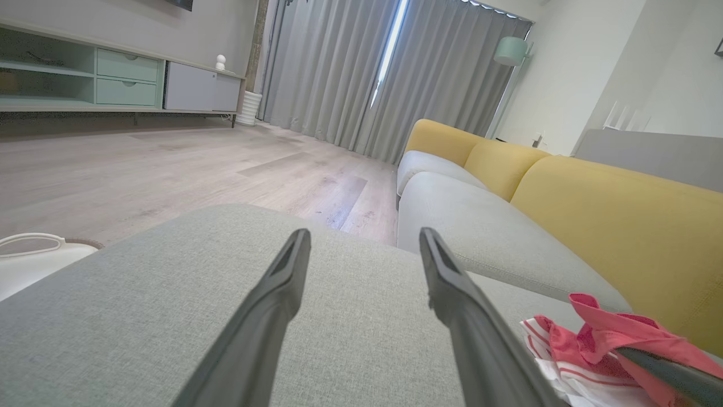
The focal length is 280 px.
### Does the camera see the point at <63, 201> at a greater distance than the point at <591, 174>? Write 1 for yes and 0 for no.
0

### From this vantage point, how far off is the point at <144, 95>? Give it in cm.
About 172 cm.

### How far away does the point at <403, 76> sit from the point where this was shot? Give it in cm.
About 350 cm.

